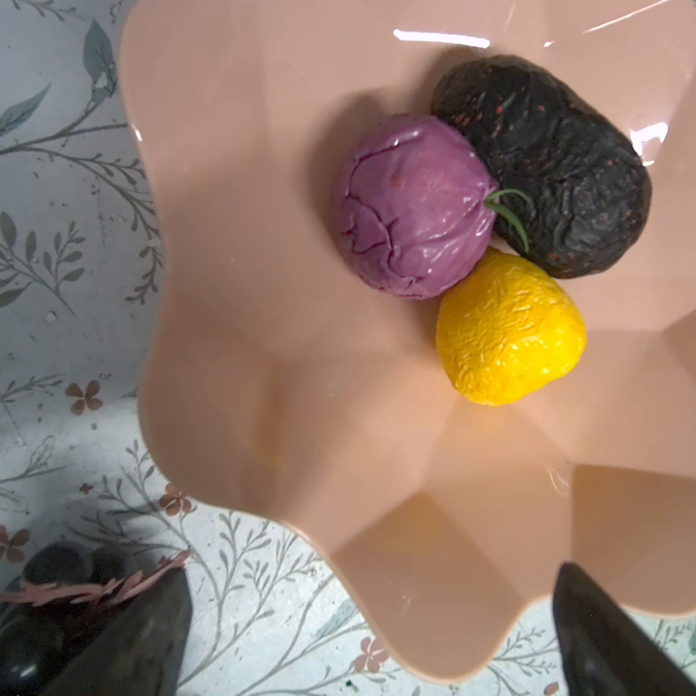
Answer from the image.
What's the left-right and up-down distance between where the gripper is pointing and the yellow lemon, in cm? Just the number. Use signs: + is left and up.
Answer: -4.9, 2.2
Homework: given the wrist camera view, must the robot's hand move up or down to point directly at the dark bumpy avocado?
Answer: up
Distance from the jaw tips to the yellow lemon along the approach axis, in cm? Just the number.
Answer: 7.4
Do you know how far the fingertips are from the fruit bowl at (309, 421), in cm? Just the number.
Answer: 6.9
